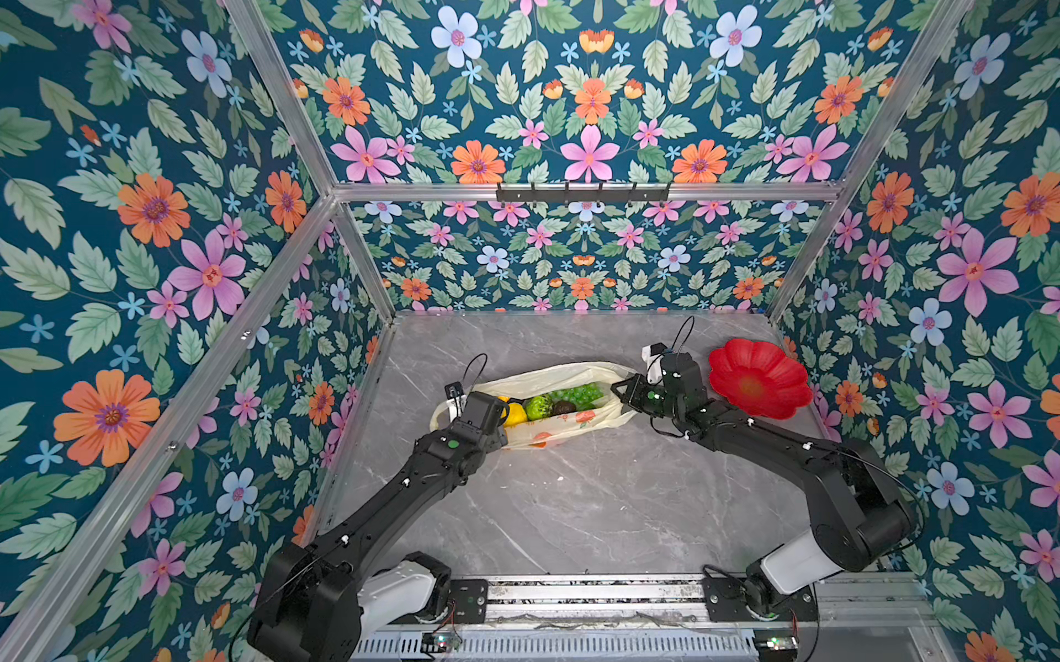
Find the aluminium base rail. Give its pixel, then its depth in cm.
(654, 619), 73.7 cm
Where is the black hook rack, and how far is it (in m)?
(567, 195), 0.935 m
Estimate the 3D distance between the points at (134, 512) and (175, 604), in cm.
20.7
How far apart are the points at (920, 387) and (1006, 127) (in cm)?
44.2
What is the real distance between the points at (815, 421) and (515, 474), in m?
0.787
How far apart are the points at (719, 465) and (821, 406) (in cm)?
36.7
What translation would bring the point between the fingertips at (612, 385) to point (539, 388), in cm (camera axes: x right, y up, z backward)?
-16.3, -0.8, -0.3
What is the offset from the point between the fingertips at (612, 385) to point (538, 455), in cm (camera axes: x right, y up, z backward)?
-16.8, -17.0, -5.2
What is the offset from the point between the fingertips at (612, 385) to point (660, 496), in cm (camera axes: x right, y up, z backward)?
10.4, -24.3, 1.1
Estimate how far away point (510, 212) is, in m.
1.008
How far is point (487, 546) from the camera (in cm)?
82.4
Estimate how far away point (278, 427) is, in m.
0.815
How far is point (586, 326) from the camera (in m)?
1.204
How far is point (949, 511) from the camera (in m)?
0.720
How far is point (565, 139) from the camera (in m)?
0.868
